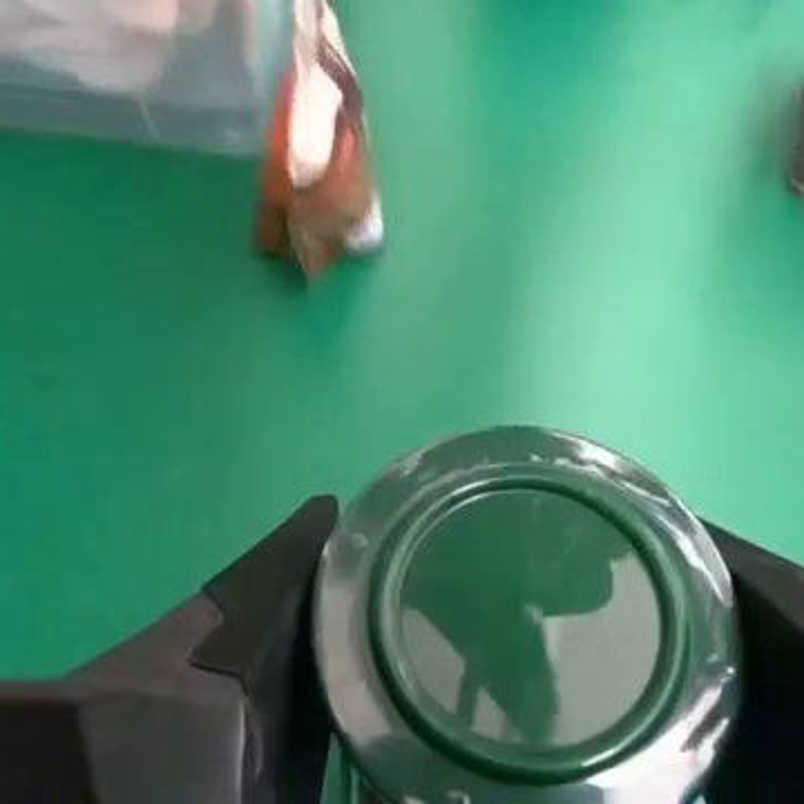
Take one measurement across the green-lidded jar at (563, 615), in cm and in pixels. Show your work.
Real size ≈ 4.4 cm
Edge pixels: (316, 615), (733, 615)
Apparent size = 733 - 316 = 417 px
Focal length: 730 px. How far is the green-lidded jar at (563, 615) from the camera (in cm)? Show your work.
Distance = focal length * real size / apparent size = 730 * 4.4 / 417 = 7.7 cm
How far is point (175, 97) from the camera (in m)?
0.238
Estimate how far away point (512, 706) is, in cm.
7.2
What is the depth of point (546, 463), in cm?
8.7
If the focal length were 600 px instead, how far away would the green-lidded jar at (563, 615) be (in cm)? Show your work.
Distance = focal length * real size / apparent size = 600 * 4.4 / 417 = 6.3 cm
